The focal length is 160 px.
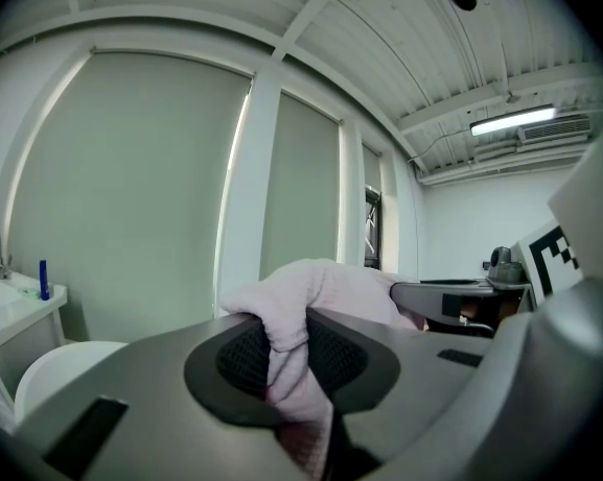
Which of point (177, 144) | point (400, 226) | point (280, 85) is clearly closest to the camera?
point (177, 144)

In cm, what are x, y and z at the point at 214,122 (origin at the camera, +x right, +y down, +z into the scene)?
(-56.1, -78.3, 79.4)

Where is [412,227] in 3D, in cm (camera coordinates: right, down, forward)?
(160.7, -16.3, 206.8)

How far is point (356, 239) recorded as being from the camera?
4.279 ft

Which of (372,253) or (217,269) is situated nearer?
(217,269)

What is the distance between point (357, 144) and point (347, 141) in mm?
125

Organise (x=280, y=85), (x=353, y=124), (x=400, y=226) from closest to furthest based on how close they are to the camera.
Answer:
1. (x=280, y=85)
2. (x=353, y=124)
3. (x=400, y=226)

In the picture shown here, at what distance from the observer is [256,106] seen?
811 mm

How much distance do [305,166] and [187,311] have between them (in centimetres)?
132.6

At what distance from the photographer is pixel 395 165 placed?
1854 mm

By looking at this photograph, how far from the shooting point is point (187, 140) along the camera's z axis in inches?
27.85

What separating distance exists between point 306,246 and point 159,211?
1.00 meters

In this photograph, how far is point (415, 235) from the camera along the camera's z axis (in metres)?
2.13

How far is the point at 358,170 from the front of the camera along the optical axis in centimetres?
133.8

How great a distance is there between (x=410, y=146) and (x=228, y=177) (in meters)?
2.46

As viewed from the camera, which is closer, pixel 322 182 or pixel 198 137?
pixel 198 137

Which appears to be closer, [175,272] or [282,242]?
[175,272]

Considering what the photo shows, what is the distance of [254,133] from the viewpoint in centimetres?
80.9

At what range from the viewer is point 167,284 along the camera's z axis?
0.68 meters

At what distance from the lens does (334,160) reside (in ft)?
4.70

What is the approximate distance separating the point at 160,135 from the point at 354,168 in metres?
1.53

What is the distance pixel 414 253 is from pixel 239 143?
8.278 feet

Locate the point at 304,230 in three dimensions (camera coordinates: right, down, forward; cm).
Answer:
(2.5, -8.0, 121.2)
